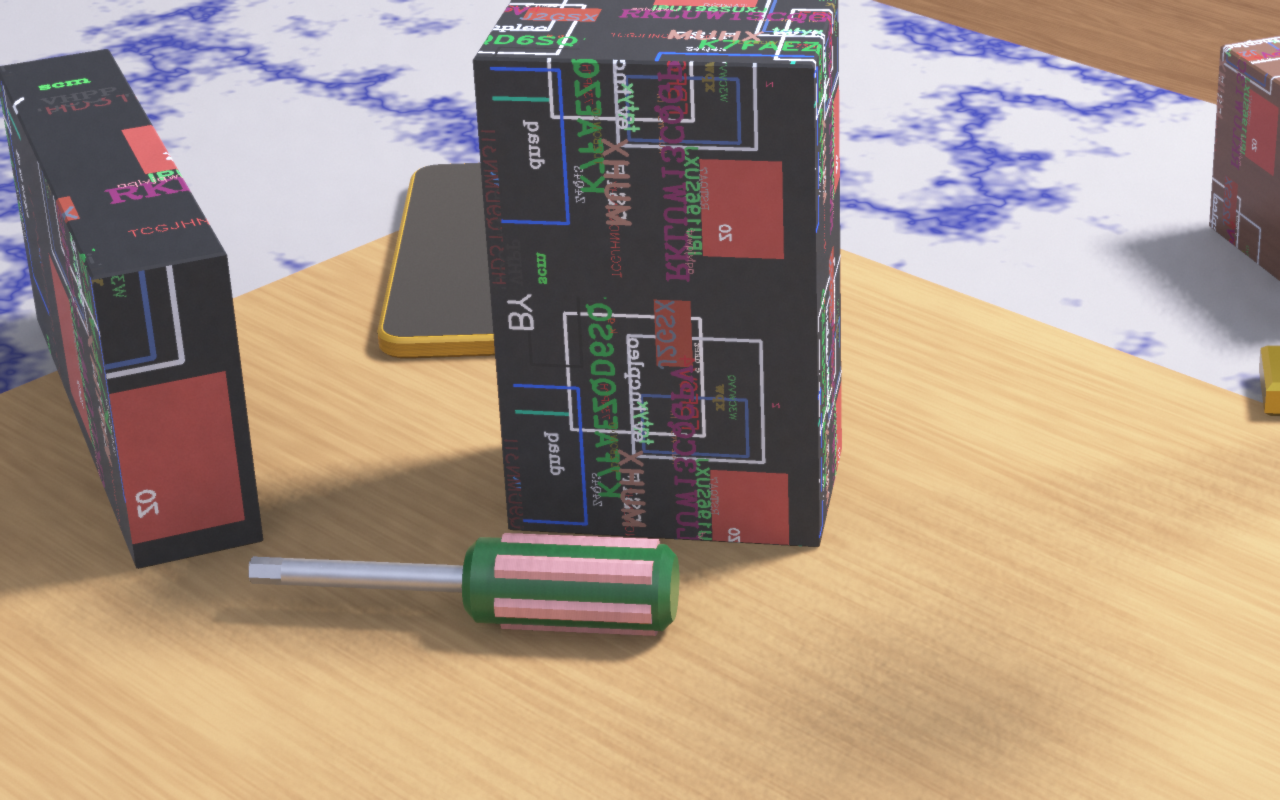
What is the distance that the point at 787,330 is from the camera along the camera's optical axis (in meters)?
0.75

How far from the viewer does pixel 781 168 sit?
28.76 inches

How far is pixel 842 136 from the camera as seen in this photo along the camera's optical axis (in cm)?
106.7

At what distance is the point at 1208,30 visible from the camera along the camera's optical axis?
9.649ft

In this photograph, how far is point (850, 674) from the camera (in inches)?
28.62

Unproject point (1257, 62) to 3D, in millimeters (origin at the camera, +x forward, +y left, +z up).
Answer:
(925, -215, 118)

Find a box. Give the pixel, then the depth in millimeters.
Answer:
(665, 265), 751 millimeters

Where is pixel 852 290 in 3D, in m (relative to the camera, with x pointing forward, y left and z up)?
(0.940, -0.075, 0.039)

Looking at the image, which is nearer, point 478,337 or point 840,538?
point 840,538

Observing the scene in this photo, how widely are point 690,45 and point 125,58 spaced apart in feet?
1.69

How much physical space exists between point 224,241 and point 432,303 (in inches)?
4.58

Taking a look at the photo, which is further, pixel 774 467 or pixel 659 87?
pixel 774 467

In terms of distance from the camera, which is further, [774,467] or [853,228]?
[853,228]

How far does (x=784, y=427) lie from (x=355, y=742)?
157 millimetres

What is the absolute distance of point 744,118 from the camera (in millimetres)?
725

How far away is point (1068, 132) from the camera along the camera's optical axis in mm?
1061

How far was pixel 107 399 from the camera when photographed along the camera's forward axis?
2.530ft

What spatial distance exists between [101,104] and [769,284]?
25.0 centimetres
